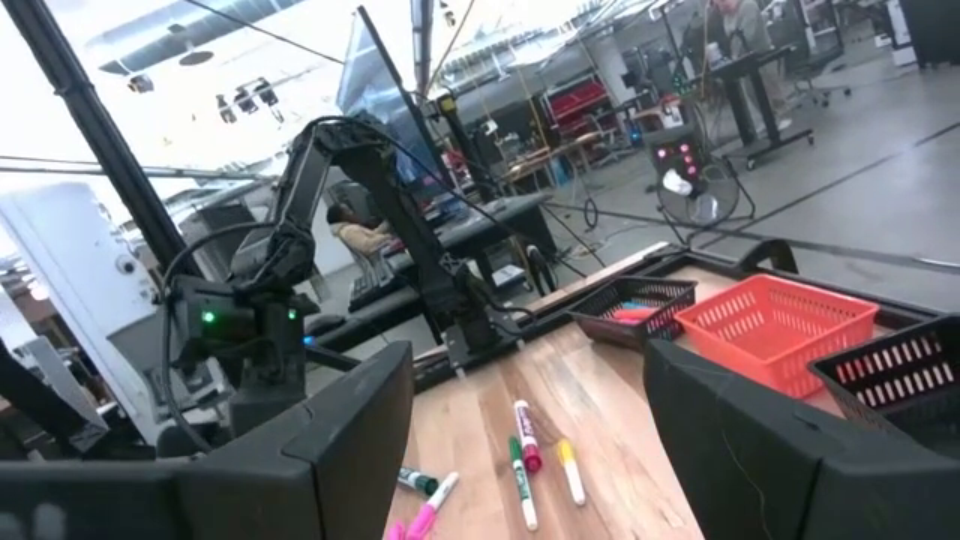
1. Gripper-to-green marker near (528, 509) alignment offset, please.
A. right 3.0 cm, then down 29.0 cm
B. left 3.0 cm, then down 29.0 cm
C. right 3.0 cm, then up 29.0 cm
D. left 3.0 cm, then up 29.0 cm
A
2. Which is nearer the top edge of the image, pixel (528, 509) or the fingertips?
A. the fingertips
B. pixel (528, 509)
A
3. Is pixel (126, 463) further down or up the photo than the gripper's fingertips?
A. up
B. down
B
